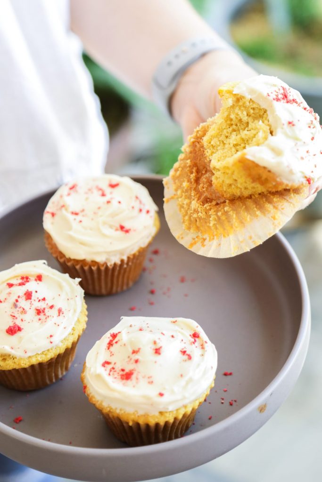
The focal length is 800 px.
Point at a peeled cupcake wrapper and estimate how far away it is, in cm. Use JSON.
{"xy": [238, 221], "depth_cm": 44.3}
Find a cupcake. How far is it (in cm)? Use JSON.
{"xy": [149, 377], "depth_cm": 42.5}
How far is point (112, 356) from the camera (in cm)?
43.9
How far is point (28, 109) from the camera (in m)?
0.562
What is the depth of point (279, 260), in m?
0.523
